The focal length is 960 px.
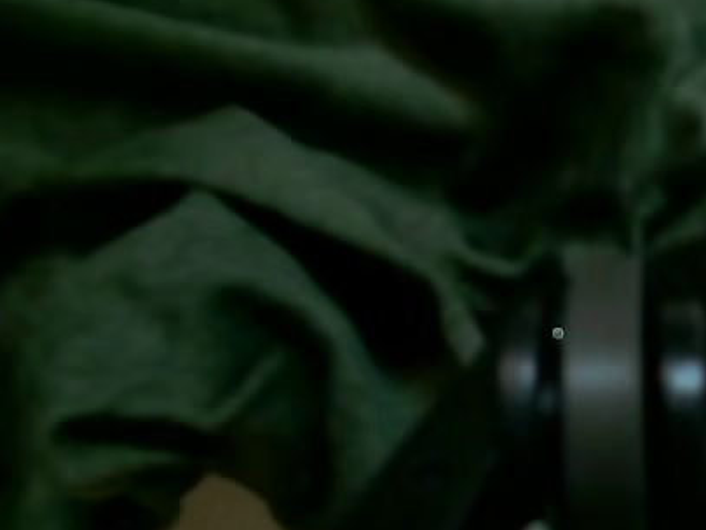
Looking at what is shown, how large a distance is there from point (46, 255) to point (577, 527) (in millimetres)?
127

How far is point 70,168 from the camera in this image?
0.629 ft

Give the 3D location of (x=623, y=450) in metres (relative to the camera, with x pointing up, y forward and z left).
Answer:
(-0.017, 0.086, -0.025)

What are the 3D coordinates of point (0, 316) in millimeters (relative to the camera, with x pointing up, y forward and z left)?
(-10, 188, 58)

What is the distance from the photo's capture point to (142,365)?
16.7 cm

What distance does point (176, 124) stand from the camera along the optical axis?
0.186 meters

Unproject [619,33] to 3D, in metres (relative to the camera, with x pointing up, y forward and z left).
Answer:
(0.035, 0.142, -0.040)

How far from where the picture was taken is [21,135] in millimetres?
205

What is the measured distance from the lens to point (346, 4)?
6.83 inches

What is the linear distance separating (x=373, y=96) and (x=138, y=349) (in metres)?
0.055

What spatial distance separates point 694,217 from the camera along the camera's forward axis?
0.418 feet

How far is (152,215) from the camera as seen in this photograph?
17.9 cm

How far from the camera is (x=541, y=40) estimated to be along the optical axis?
0.149 metres

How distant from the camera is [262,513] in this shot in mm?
171
